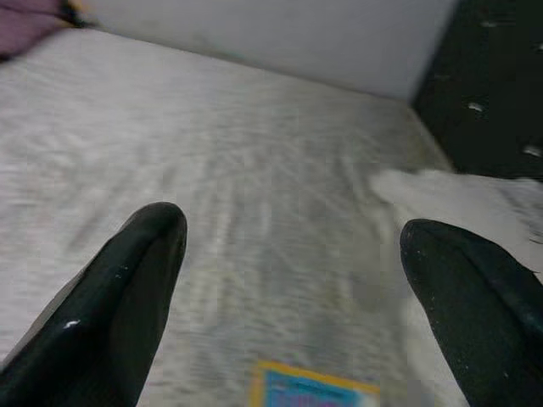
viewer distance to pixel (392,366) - 49 cm
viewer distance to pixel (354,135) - 105 cm
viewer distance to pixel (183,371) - 41 cm
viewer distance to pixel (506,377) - 6 cm
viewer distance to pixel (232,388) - 41 cm
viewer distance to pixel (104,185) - 64 cm
